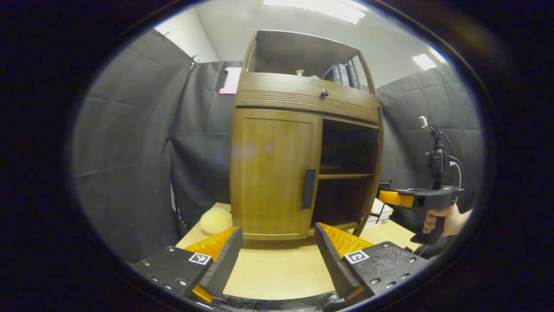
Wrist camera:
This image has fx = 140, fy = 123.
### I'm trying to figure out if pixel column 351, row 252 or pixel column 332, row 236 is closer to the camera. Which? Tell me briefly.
Pixel column 351, row 252, by the look of it.

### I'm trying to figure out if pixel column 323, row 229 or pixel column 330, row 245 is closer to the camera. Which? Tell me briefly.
Pixel column 330, row 245, by the look of it.

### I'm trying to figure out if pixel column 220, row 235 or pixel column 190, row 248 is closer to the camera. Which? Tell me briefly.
Pixel column 190, row 248, by the look of it.

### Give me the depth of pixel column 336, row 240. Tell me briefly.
Estimated at 8.8 cm.

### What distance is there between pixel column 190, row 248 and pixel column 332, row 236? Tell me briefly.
Somewhere around 11.9 cm.

